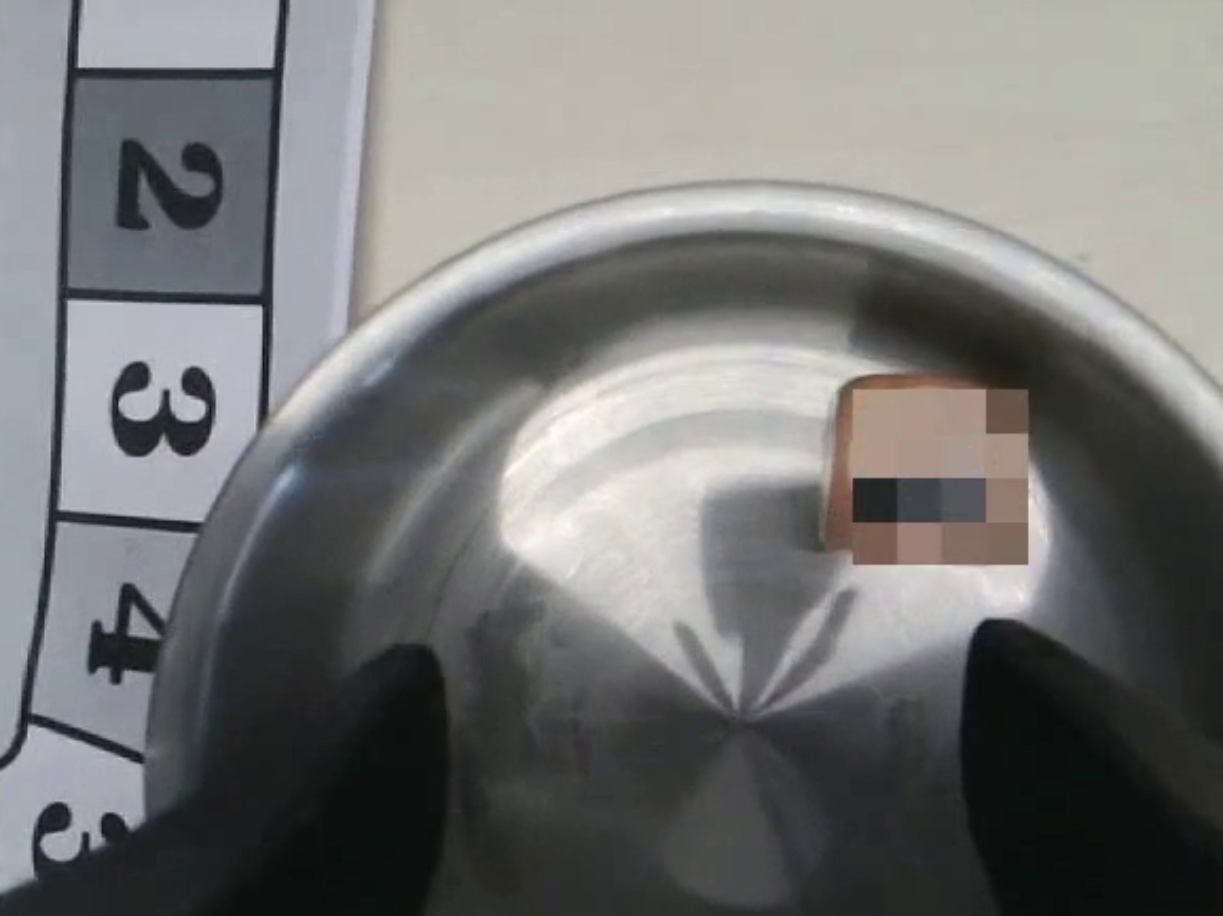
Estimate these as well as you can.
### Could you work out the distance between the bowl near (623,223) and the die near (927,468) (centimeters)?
6.0 centimetres

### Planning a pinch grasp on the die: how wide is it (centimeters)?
3.0 centimetres

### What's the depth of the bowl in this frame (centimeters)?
15.8 centimetres

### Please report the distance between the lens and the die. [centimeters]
16.2 centimetres

